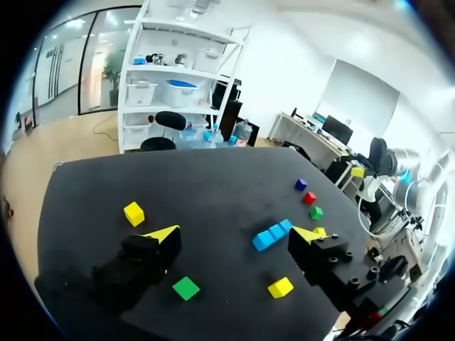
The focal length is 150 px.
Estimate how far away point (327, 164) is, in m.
2.716
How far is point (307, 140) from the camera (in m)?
2.939
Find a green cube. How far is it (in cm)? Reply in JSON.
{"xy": [185, 288], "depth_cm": 16.2}
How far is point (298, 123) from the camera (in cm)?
241.0
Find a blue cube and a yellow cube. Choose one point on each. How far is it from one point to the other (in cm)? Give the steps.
Blue cube: pixel (263, 241), depth ≈ 27.5 cm
Yellow cube: pixel (133, 212), depth ≈ 22.3 cm
Offset across the image ≈ 25.2 cm
Depth offset = 27.5 − 22.3 = 5.2 cm
Total distance = √(offset across the image² + depth offset²) = √(25.2² + 5.2²) = 25.7 cm
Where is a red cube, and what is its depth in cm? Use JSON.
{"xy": [310, 197], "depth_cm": 46.6}
